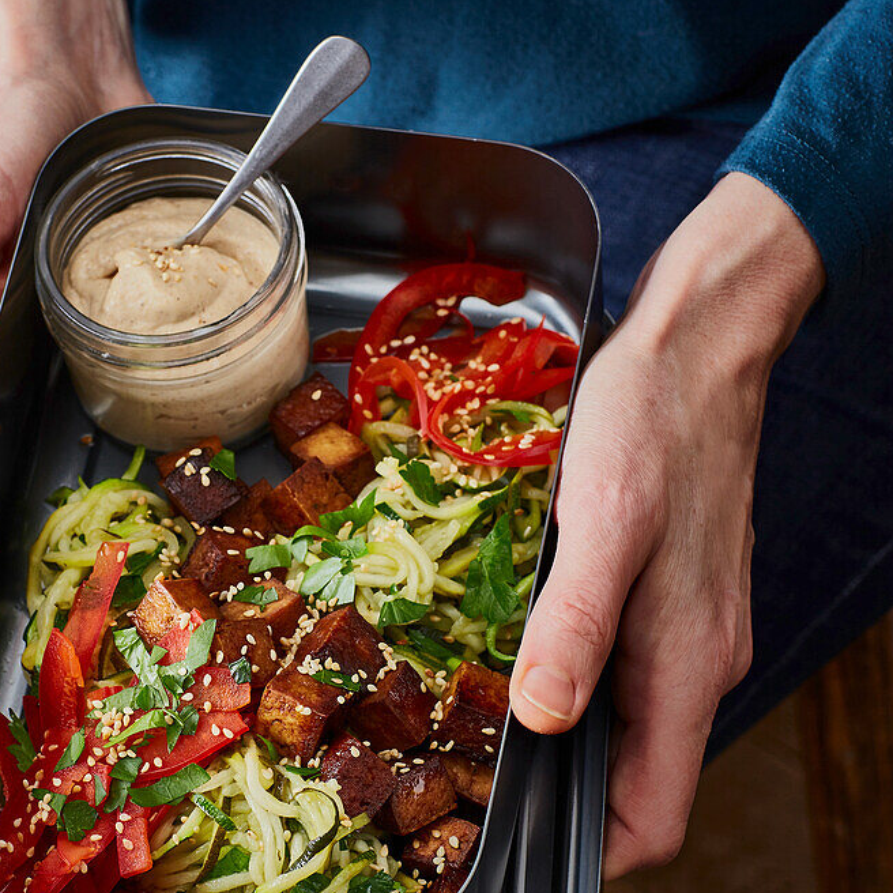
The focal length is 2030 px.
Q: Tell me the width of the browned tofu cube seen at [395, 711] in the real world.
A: 17mm.
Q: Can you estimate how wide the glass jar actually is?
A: 66mm.
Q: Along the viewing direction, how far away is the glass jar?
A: 499mm.
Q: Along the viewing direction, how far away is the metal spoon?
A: 509mm.
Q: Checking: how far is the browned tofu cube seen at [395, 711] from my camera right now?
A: 466mm.
